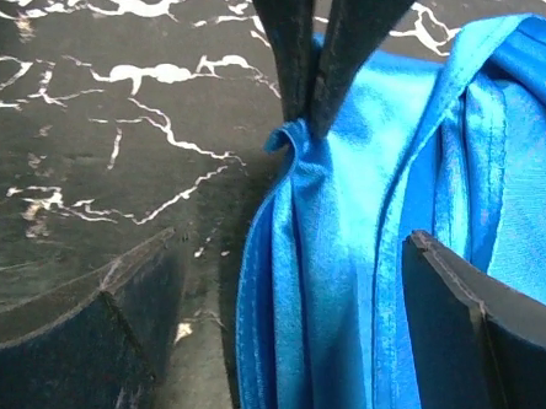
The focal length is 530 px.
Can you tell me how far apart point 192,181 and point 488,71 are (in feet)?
0.402

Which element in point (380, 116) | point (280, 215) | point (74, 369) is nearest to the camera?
point (74, 369)

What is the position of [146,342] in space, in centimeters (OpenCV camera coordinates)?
(-2.6, 2.8, 11.4)

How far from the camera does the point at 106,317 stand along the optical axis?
94mm

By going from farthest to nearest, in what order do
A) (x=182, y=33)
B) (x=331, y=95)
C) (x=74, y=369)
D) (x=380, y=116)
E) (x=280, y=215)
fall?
(x=182, y=33), (x=380, y=116), (x=280, y=215), (x=331, y=95), (x=74, y=369)

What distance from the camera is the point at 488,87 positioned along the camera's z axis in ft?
0.650

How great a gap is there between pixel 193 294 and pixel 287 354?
3.8 cm

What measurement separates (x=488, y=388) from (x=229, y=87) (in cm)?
16.0

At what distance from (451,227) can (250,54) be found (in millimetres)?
105

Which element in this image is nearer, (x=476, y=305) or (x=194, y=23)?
(x=476, y=305)

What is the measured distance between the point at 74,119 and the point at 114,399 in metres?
0.123

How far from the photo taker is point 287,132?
0.155m

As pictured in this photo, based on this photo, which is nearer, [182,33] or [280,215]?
[280,215]

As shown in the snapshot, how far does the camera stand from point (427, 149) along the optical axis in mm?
193

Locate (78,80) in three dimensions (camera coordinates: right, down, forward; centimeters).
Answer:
(-7.1, -4.6, 20.0)

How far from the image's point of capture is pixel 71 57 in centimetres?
20.3

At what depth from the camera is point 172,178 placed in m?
0.190

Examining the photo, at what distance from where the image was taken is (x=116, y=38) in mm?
210

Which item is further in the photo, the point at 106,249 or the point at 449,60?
the point at 449,60

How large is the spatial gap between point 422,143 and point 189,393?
4.41 inches

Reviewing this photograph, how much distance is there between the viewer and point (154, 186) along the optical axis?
18.8 centimetres

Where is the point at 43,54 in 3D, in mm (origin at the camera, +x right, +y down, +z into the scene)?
(-85, -56, 202)

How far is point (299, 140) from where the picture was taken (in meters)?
0.156
